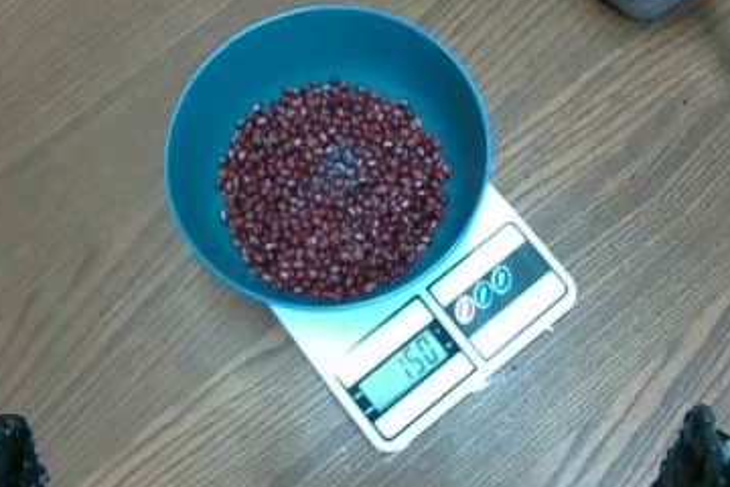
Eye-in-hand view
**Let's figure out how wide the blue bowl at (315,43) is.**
About 6.6 in

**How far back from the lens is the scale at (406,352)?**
About 15.2 in

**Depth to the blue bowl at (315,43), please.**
About 15.1 in

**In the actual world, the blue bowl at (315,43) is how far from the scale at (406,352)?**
About 7.4 in

